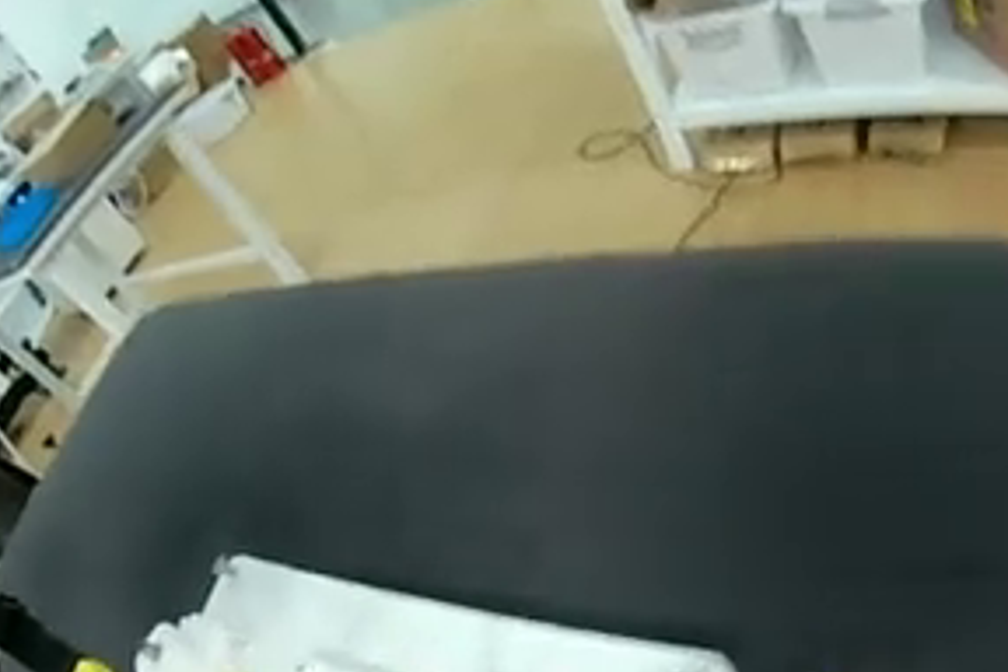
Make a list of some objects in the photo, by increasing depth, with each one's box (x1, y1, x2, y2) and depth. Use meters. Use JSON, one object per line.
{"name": "cardboard box", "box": [868, 116, 952, 161], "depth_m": 1.310}
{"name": "cardboard box", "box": [777, 119, 861, 164], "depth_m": 1.393}
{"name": "cardboard box", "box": [21, 98, 122, 186], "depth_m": 1.406}
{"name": "cardboard box", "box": [693, 126, 780, 178], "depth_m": 1.554}
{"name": "cardboard box", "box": [4, 91, 60, 154], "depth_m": 2.275}
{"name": "cardboard box", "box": [168, 18, 234, 91], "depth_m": 2.865}

